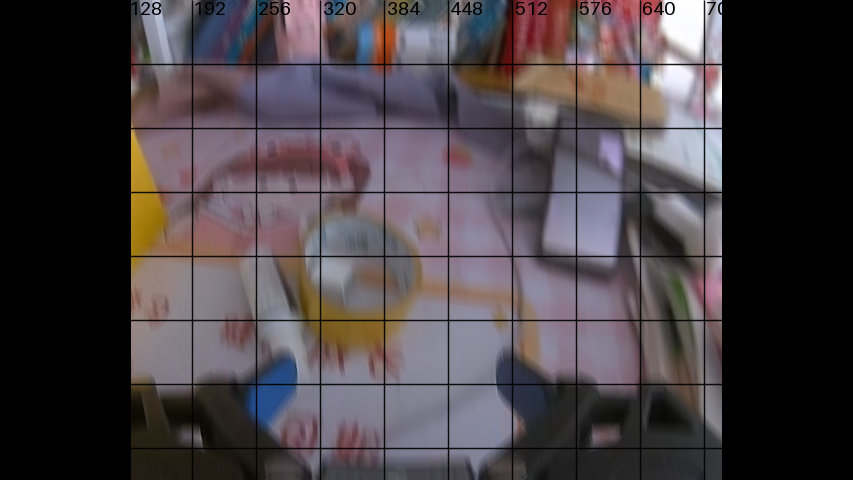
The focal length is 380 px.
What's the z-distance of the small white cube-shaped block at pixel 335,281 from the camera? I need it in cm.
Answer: 25.6 cm
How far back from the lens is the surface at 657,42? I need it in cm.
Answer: 46.2 cm
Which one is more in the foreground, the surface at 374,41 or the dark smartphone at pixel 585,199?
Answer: the dark smartphone at pixel 585,199
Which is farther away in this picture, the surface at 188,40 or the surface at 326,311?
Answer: the surface at 188,40
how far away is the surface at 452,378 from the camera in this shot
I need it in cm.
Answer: 23.3 cm
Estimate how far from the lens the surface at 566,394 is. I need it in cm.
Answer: 8.1 cm
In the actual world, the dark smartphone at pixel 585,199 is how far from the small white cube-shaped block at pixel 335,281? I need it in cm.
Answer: 22.6 cm
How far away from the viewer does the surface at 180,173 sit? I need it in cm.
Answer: 40.2 cm
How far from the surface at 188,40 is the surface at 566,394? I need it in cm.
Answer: 86.2 cm
